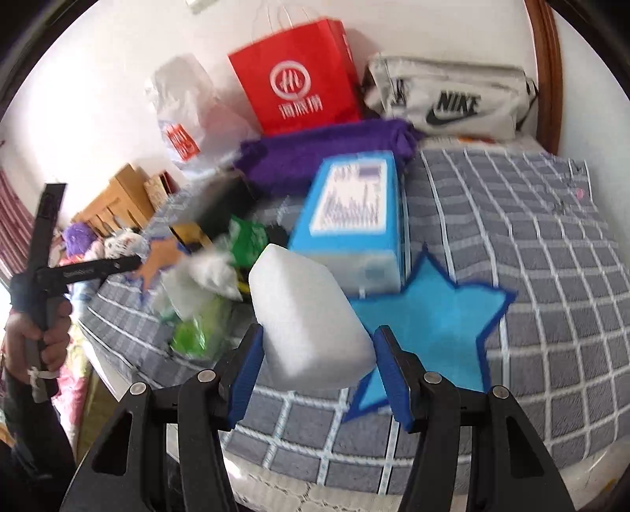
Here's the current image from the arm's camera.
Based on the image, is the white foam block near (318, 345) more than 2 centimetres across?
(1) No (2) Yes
(2) Yes
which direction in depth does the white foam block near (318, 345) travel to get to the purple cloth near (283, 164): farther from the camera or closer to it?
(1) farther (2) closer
(1) farther
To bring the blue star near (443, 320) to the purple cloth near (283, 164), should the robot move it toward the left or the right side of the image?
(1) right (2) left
(2) left
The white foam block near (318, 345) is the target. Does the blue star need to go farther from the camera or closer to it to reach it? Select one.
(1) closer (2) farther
(1) closer
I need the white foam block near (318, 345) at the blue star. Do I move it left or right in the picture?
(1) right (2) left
(1) right
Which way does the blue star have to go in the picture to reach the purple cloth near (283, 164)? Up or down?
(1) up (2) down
(1) up
